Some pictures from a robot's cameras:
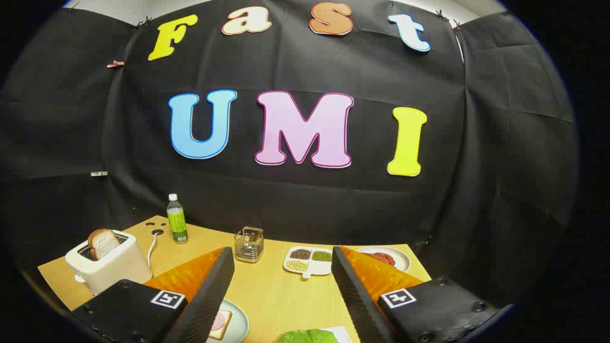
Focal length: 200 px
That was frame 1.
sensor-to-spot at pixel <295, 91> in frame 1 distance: 71.4 cm
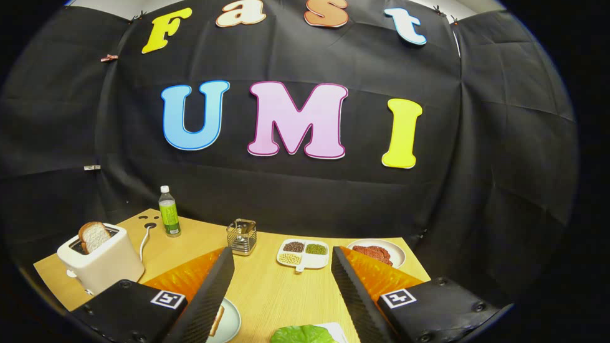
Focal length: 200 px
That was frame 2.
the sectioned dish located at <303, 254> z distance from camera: 58.3 cm
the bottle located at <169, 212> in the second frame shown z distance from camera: 58.2 cm
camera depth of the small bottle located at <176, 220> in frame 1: 59.9 cm
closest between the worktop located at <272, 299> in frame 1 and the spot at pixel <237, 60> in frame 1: the worktop located at <272, 299> in frame 1
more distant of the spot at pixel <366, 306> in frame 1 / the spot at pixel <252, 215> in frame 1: the spot at pixel <252, 215> in frame 1
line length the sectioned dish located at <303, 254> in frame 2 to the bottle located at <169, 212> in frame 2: 48.1 cm
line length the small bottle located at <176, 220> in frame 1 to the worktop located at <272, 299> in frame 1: 44.9 cm
